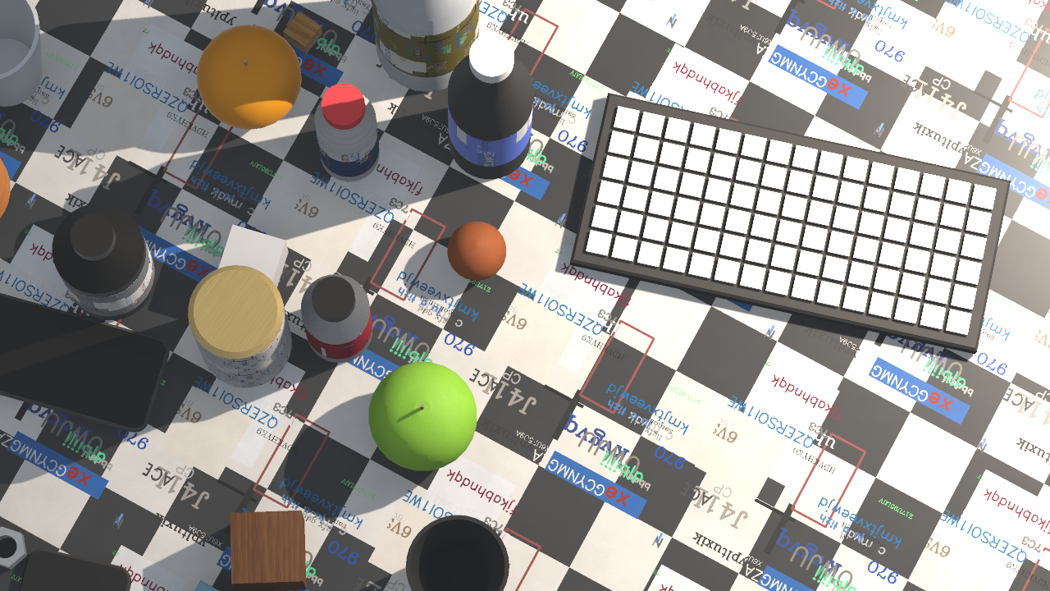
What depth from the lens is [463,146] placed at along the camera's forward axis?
8.071 ft

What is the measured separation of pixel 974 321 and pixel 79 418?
0.650 metres

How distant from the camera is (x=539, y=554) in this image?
8.116ft

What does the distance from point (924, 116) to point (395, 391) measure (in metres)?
0.448

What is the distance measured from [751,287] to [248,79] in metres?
0.392

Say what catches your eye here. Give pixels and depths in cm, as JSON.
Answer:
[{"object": "can", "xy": [240, 326], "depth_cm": 237.9}]

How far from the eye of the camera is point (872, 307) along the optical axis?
2.497 m

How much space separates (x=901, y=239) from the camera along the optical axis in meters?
2.507

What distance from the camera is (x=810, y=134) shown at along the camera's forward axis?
8.331 ft

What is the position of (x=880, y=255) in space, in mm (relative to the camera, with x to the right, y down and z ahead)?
(258, -29, 2504)

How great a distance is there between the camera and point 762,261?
8.209ft

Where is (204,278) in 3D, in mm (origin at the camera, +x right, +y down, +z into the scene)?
(-221, -12, 2388)

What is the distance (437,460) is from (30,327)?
1.032ft

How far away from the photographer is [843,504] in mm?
2485

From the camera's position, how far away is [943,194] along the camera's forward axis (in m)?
2.517
